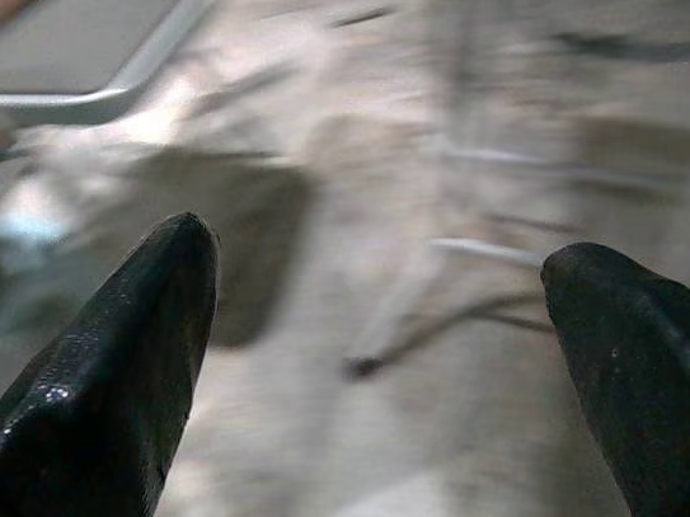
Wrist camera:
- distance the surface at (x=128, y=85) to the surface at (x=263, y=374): 47.9 centimeters
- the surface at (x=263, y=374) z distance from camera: 84.5 centimeters
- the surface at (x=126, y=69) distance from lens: 70.2 centimeters
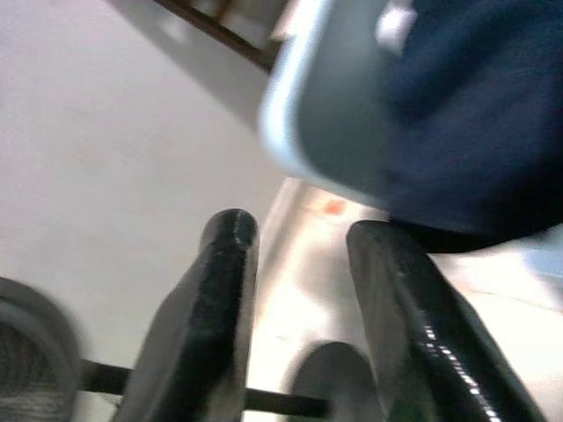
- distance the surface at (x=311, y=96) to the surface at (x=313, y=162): 4.5 centimeters
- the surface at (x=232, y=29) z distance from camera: 89.2 centimeters
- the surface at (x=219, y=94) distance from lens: 94.8 centimeters
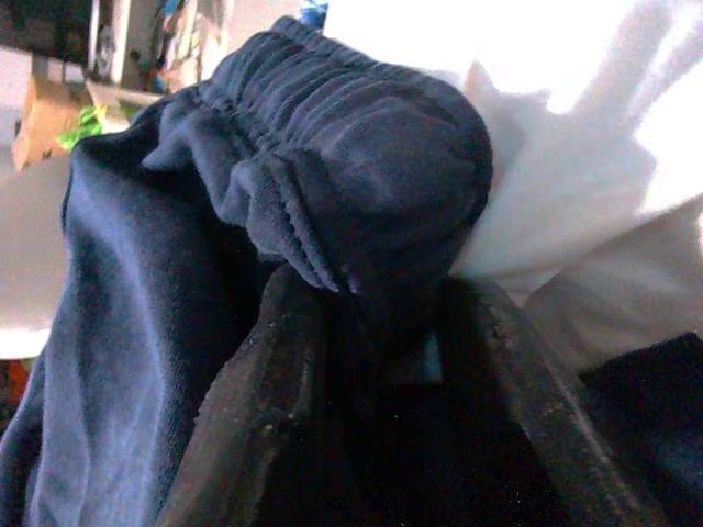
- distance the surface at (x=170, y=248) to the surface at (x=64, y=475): 10.7 centimeters
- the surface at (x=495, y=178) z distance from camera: 8.6 centimeters
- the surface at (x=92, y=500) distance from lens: 13.3 centimeters
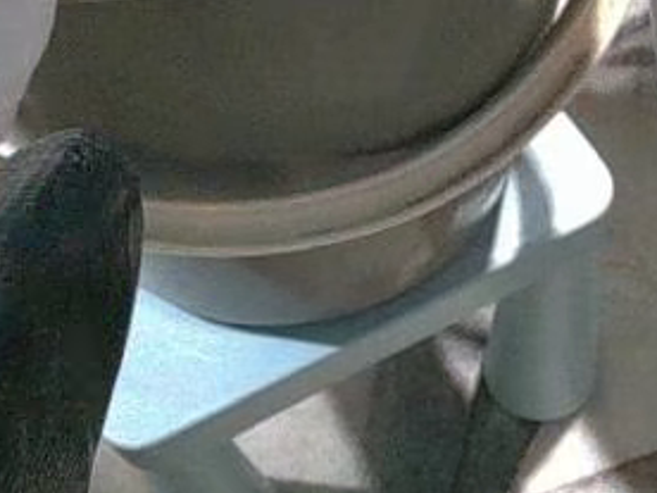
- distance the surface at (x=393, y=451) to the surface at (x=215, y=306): 33.2 centimeters
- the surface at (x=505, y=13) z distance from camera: 28.4 centimeters
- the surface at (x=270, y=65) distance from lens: 23.9 centimeters
